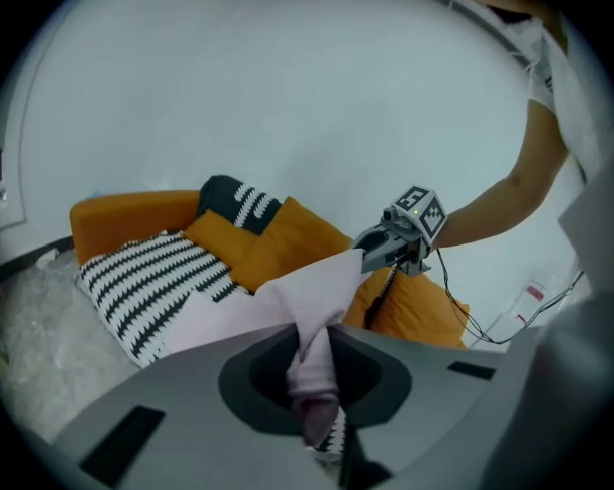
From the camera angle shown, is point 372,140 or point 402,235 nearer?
point 402,235

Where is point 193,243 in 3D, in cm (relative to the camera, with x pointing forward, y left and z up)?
(55.5, 48.3, 0.5)

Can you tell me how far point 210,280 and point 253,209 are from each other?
1.162 ft

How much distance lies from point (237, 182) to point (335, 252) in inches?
22.86

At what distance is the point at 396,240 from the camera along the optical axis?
0.744 feet

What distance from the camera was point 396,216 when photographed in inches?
9.87

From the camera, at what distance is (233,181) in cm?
68.2

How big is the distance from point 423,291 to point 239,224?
85.2 centimetres

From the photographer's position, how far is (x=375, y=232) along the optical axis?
0.916 feet

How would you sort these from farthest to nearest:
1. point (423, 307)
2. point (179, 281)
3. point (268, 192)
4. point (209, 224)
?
point (268, 192) → point (209, 224) → point (423, 307) → point (179, 281)

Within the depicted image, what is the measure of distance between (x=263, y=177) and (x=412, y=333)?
0.913m

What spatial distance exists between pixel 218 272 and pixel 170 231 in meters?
0.329

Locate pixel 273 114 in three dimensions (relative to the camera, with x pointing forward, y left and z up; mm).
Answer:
(586, 161, 628)

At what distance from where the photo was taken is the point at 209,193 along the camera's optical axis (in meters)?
0.660

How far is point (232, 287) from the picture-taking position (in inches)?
18.41

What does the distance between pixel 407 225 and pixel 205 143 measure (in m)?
1.027

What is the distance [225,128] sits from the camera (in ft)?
2.077

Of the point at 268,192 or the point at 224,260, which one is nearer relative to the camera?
the point at 224,260

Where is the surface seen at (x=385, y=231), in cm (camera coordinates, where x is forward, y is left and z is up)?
(26.0, -14.5, 2.4)

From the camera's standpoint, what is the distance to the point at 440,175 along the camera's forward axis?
538 mm

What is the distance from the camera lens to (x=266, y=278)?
481 mm

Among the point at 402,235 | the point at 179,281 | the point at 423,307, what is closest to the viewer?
the point at 402,235

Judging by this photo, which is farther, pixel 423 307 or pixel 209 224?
pixel 209 224
